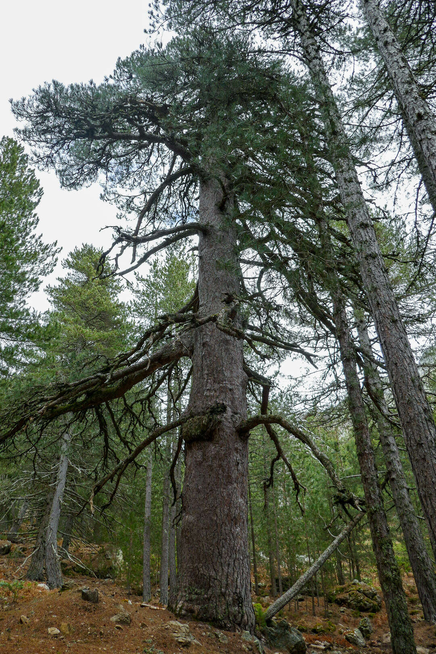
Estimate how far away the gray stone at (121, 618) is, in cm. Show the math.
Edges: (109, 619), (131, 621)
Real span: about 15.3 cm
Span in pixels = sqrt((131 - 109)^2 + (621 - 619)^2) = 22 px
Focal length: about 340 px
Depth = focal length * real span / span in pixels = 340 * 15.3 / 22 = 236.5 cm
